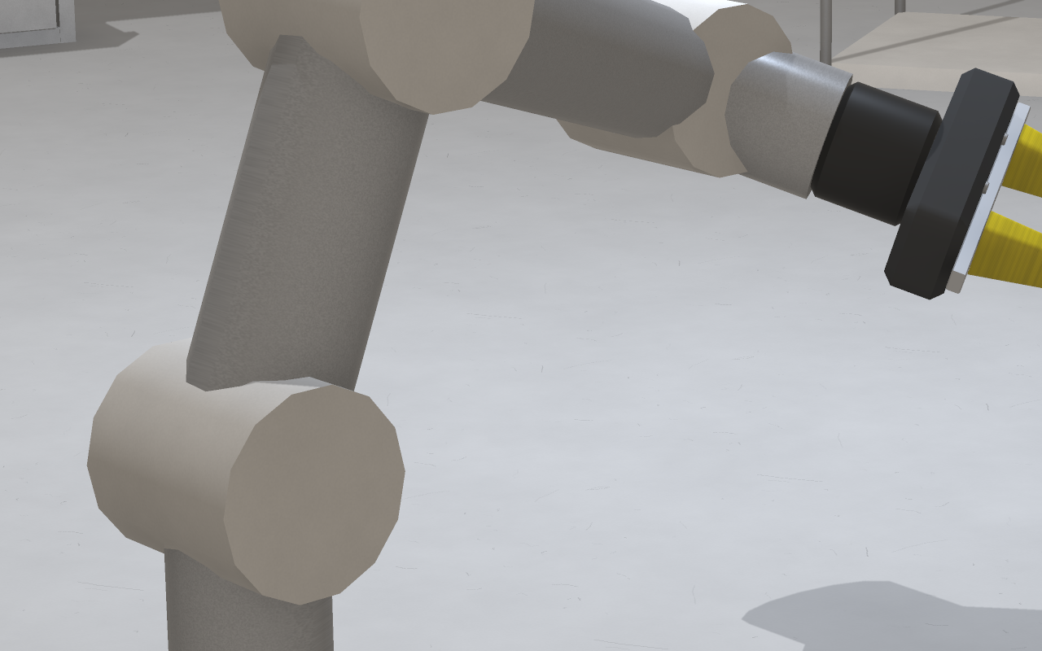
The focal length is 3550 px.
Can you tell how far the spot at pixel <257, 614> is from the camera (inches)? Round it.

44

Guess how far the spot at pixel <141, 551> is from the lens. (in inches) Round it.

63

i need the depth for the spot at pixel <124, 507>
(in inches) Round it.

45

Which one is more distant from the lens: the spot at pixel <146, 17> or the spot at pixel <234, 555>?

spot at pixel <146, 17>

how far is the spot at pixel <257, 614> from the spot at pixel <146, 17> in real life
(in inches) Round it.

72

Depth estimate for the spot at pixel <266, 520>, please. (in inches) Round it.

43

